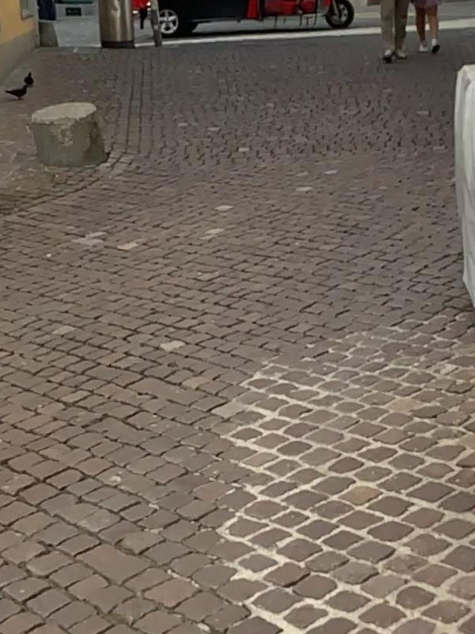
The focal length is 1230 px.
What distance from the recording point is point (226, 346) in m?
4.78

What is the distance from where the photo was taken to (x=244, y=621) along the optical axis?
2842 millimetres

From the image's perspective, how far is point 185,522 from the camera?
11.1ft

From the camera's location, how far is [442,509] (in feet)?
10.7

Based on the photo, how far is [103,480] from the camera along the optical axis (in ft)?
12.2

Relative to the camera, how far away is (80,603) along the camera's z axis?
303cm

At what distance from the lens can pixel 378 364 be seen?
4390 millimetres

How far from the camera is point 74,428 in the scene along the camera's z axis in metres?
4.18
